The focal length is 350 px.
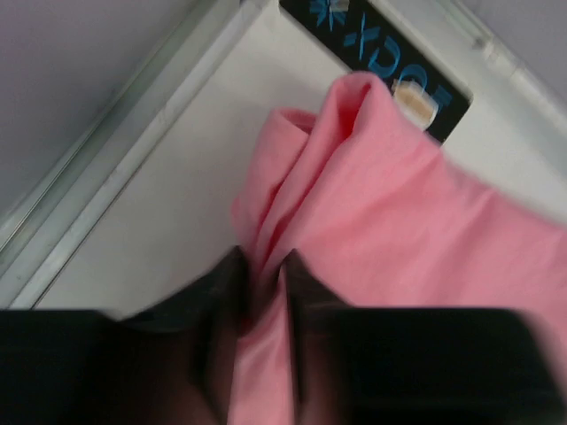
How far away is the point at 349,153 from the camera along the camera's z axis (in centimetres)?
14.1

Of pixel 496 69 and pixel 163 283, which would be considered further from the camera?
pixel 496 69

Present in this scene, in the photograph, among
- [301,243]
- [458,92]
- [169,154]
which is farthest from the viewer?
[458,92]

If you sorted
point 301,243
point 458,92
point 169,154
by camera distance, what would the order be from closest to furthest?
point 301,243 < point 169,154 < point 458,92

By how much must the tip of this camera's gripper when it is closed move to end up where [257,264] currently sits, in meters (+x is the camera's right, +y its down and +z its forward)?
(-0.003, 0.003, -0.008)

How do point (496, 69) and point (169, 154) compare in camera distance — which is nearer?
point (169, 154)

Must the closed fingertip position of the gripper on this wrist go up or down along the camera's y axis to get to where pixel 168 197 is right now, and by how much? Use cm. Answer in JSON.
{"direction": "up", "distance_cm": 2.6}

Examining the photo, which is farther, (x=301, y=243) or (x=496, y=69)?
(x=496, y=69)

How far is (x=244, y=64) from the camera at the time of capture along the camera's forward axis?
166 millimetres

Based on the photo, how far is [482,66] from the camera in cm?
19.1

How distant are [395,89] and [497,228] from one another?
0.291 feet

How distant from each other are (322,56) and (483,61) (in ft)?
0.311

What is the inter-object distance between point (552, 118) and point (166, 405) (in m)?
0.251

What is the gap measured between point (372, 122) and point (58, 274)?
15.8 centimetres

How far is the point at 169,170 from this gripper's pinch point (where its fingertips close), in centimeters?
6.2

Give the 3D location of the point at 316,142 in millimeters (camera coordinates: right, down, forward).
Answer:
(16, -29, 140)

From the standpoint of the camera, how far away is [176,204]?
6.57 inches

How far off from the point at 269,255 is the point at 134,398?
0.084 meters

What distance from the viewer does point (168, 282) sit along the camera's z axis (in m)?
0.170

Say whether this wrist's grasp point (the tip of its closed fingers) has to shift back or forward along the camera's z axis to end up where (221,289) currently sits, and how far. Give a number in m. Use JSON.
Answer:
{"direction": "back", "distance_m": 0.040}

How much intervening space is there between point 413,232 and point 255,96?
0.100m

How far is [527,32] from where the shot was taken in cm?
18.6

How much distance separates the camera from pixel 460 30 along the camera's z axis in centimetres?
18.7

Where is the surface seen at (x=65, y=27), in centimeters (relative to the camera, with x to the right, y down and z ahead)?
(-6.9, -6.2, 11.2)

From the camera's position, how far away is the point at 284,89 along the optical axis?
170mm

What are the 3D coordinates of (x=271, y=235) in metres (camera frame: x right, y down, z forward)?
(-0.002, 0.008, 0.141)

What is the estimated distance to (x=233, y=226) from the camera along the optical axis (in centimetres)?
16.6
